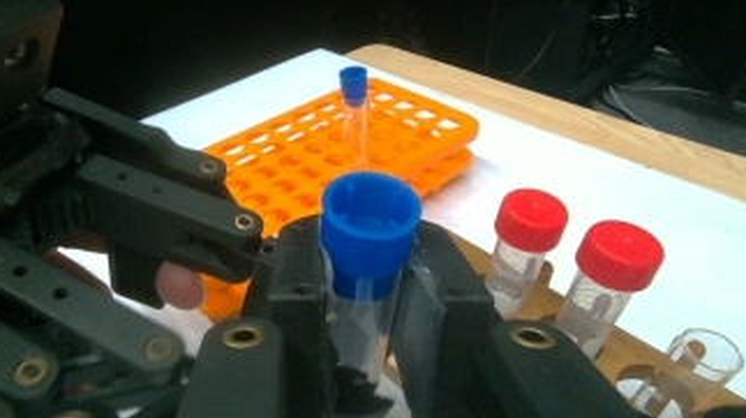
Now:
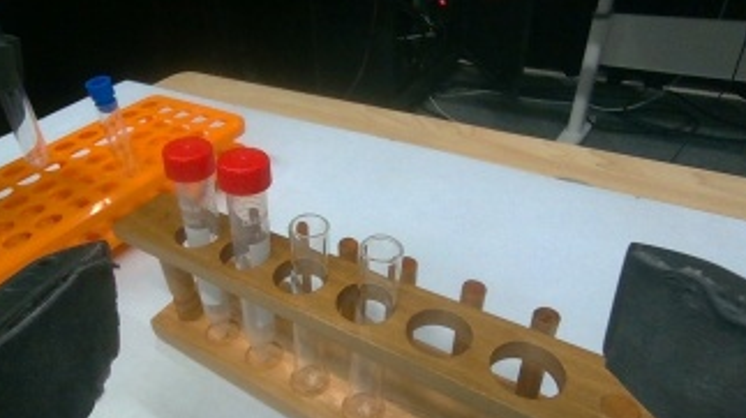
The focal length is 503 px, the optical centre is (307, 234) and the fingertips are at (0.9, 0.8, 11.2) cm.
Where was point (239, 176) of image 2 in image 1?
[626, 269]
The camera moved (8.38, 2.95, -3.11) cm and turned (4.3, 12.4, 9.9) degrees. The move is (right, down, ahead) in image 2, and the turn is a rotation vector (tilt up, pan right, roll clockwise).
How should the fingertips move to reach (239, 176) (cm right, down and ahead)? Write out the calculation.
In image 1: (626, 269)
Lens distortion: small
Without the rotation = (626, 269) rotated by (-4.3, -12.4, -9.9) degrees = (495, 260)
Disparity in x = 495 - 239 = 256 px
Pixels from centre = 495 - 307 = 188 px
Depth = (focal length * move right - pixels from centre * move ahead) / disparity = (503 * 8.38 - 188 * (-3.11)) / 256 = (4215.14 - (-584.68)) / 256 = 4799.82 / 256 = 18.7 cm
Right of the camera = (x - centre x) * depth / focal length = (239 - 307) * 18.7 / 503 = -2.5 cm
Down from the camera = (y - centre y) * depth / focal length = (176 - 234) * 18.7 / 503 = -2.2 cm
Offset = (right, down, depth) - fingertips = (-2.5, -2.2, 18.7) - (0.9, 0.8, 11.2) = (-3.4, -3.0, 7.5) cm
Between the fingers? no
